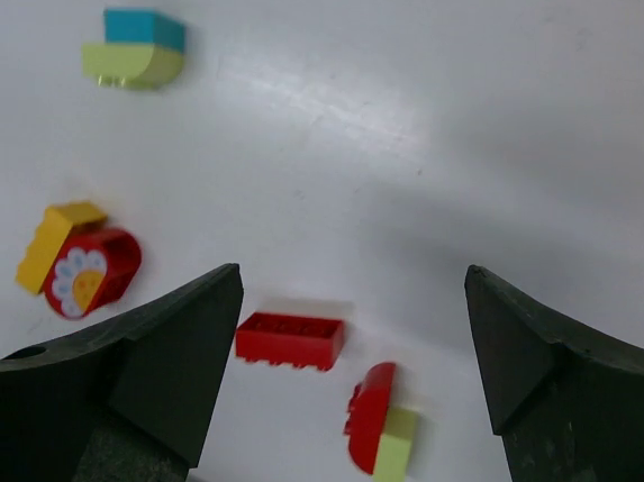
To sit at the horizontal centre of the frame, the joined teal brick @ (146,26) should move right.
Compared with the red lego brick @ (278,339), the yellow stud brick @ (79,217) sits to the left in the photo.
For the red lego brick @ (278,339) versus the joined teal brick @ (146,26) in the camera frame, the vertical direction is down.
the on-screen vertical direction for getting the joined teal brick @ (146,26) to the yellow stud brick @ (79,217) is down
